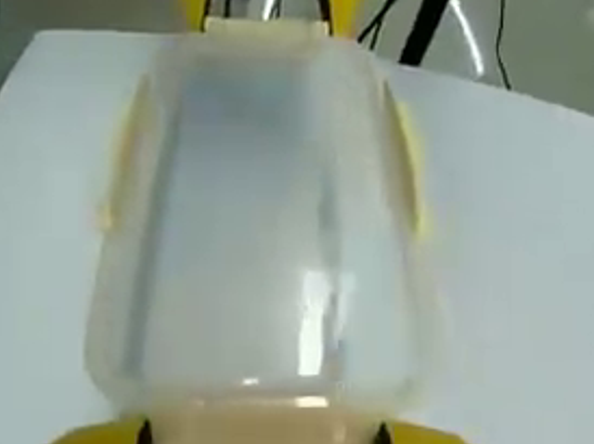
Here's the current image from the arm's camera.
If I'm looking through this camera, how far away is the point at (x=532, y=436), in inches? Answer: 9.1 inches
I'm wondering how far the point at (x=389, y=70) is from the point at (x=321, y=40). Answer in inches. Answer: 7.2 inches
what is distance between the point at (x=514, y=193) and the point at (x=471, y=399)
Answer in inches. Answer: 6.5 inches
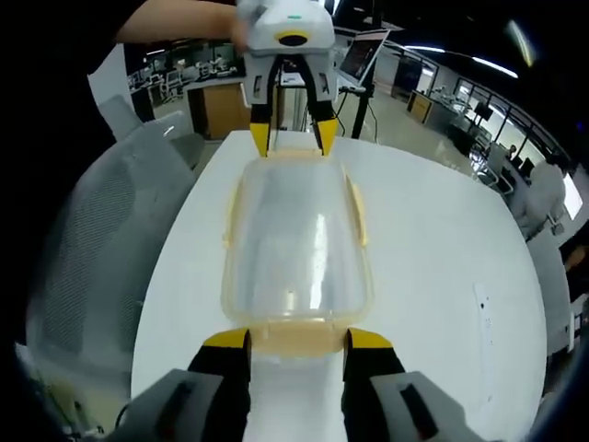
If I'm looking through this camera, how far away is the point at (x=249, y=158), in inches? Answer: 16.1 inches
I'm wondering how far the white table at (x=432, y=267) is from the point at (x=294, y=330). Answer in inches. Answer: 11.6 inches
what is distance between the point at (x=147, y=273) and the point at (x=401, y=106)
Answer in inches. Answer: 251.8 inches
